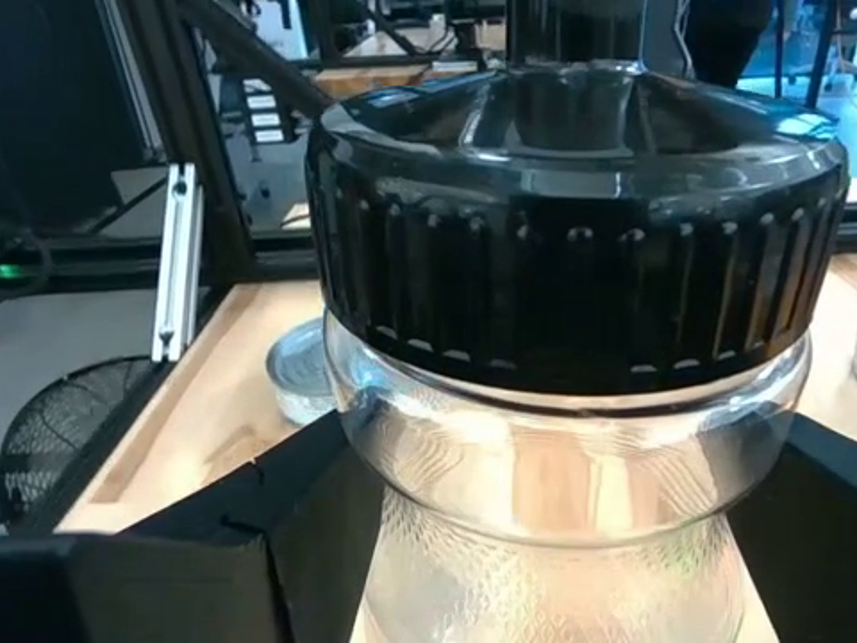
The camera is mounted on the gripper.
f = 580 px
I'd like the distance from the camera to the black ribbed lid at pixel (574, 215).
48 mm
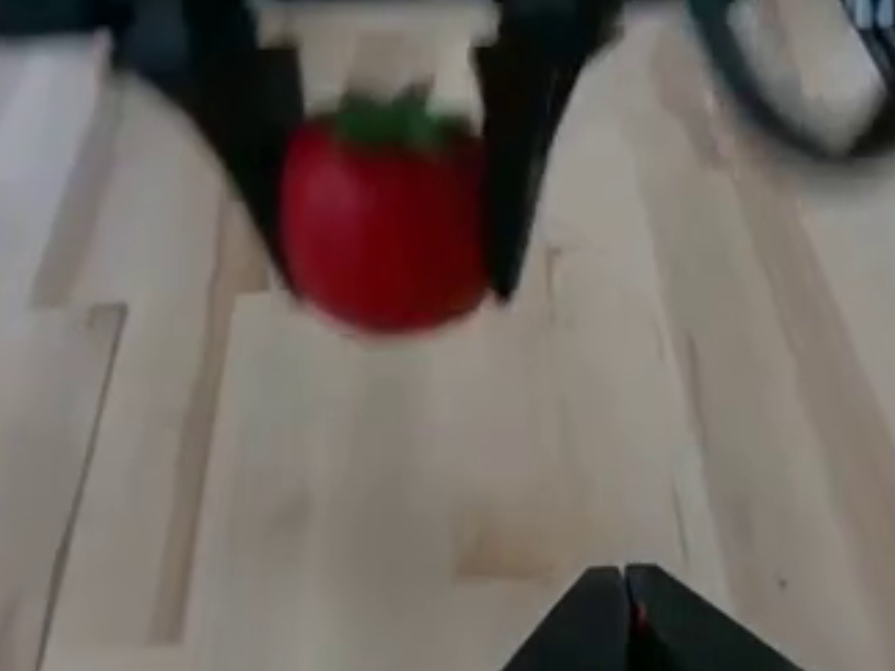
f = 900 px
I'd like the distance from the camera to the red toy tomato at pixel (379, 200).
220 mm
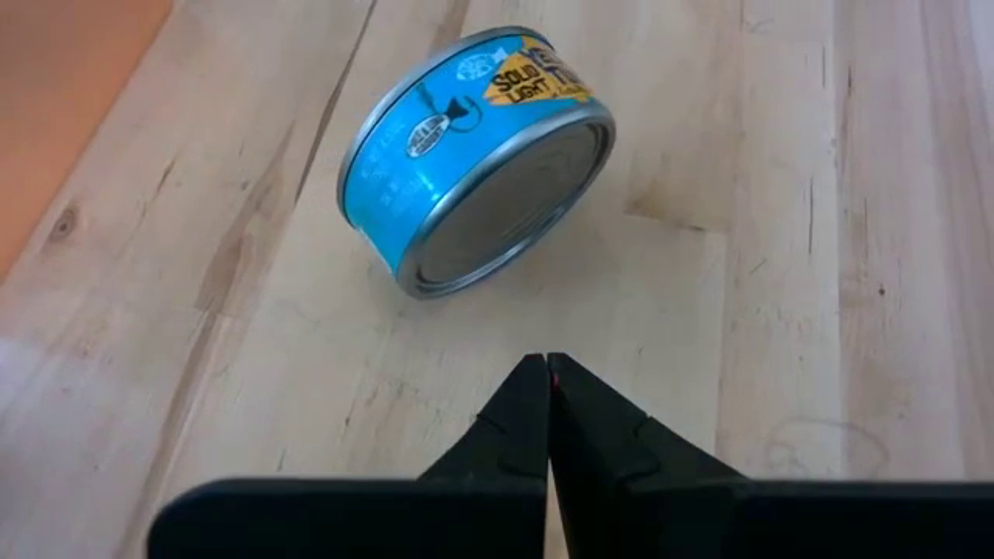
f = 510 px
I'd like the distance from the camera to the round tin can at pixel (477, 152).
119 mm
